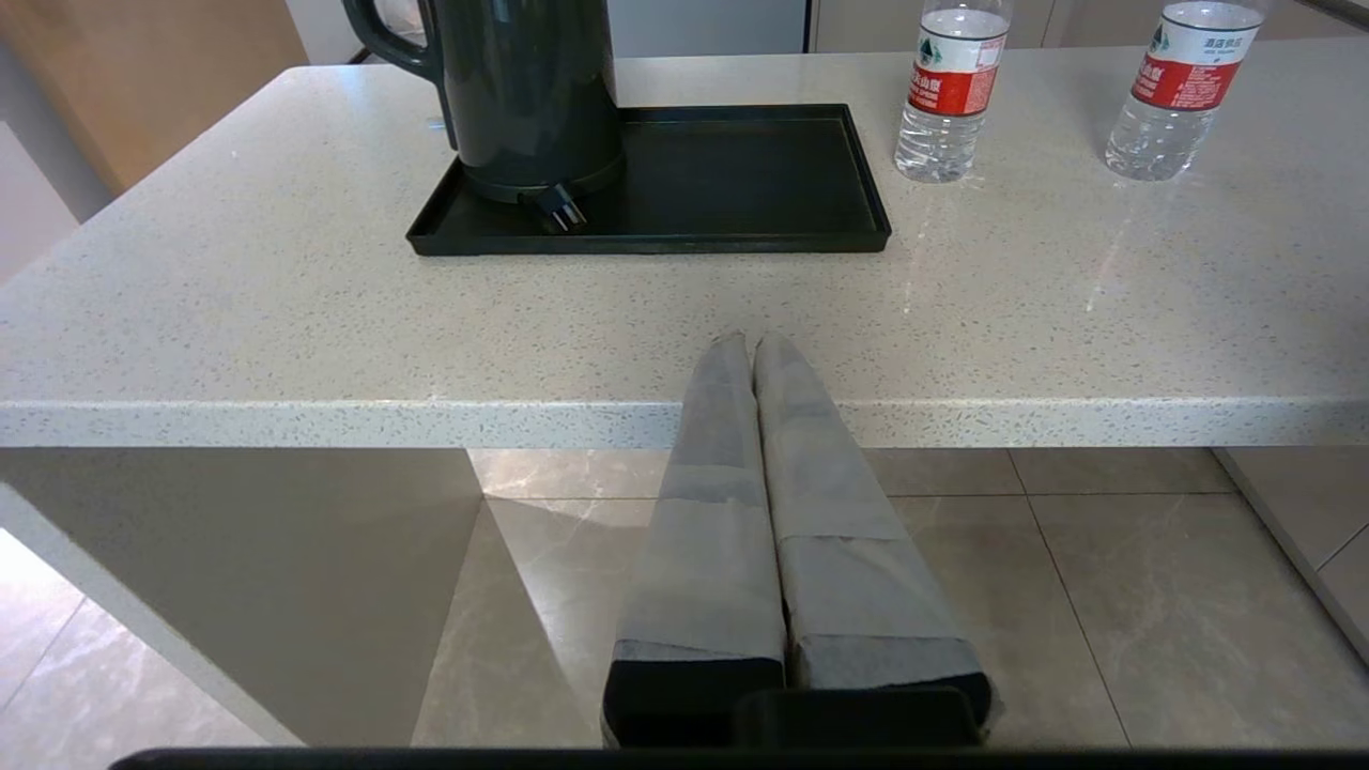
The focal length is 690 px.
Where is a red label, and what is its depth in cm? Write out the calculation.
Pixel: (948, 92)
Edges: (910, 90), (991, 92)
Size in pixels = √((991 - 910)² + (92 - 90)²) = 81 px
Actual size ≈ 5.9 cm
Depth = focal length · actual size / size in pixels = 690 · 5.9 / 81 = 50.3 cm
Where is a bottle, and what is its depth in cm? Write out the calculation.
Pixel: (1204, 30)
Edges: (1143, 60), (1221, 100)
Size in pixels = √((1221 - 1143)² + (100 - 60)²) = 88 px
Actual size ≈ 6.4 cm
Depth = focal length · actual size / size in pixels = 690 · 6.4 / 88 = 50.2 cm
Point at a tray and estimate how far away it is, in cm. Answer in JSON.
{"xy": [749, 180], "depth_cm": 58.1}
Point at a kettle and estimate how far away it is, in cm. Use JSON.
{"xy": [516, 57], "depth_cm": 48.7}
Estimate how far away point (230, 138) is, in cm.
69.4
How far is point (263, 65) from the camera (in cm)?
241.3
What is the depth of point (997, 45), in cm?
49.8
